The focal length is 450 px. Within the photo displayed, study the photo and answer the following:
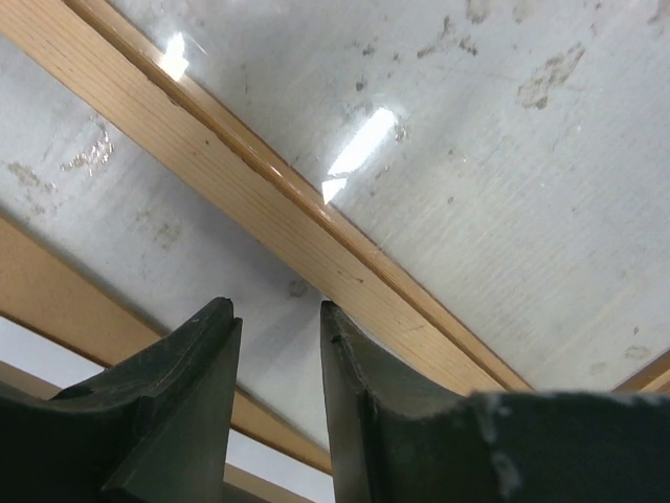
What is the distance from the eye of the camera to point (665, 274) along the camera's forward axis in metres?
0.181

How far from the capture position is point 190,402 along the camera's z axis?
0.082 m

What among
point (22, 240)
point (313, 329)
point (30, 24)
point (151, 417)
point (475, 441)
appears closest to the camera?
point (475, 441)

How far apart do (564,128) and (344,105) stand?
71mm

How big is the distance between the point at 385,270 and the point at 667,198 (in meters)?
0.101

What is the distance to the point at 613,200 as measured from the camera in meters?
0.163

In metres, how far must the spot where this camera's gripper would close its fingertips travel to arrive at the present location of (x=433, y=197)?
0.063

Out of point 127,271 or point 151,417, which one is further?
point 127,271

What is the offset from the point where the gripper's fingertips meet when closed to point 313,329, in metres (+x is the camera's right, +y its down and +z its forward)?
(0.012, 0.009, 0.014)

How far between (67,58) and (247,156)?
0.174 feet

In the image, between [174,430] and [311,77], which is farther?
[311,77]

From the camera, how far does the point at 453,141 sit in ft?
0.471

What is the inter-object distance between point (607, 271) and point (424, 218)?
77 mm

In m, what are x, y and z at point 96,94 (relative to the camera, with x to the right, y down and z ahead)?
(-0.064, -0.042, 0.116)

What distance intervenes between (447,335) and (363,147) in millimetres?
78

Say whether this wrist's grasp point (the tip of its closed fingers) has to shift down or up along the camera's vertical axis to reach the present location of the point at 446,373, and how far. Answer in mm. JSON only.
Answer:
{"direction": "down", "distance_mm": 28}

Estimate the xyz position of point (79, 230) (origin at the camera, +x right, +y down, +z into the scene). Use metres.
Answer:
(-0.078, -0.007, 0.131)

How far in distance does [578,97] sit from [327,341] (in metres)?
0.107

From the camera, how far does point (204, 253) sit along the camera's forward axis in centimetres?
14.2

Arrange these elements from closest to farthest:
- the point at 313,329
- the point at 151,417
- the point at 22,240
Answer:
the point at 151,417, the point at 22,240, the point at 313,329

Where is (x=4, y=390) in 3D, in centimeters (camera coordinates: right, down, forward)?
(-11.5, 4.8, 14.5)

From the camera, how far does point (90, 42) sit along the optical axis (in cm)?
11.0

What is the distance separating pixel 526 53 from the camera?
0.137 m

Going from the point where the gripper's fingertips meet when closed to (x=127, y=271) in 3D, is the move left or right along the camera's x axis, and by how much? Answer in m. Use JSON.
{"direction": "left", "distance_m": 0.047}

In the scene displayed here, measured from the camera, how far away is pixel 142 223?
135mm

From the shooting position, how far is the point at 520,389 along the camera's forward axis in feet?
0.629

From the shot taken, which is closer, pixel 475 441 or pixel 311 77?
pixel 475 441
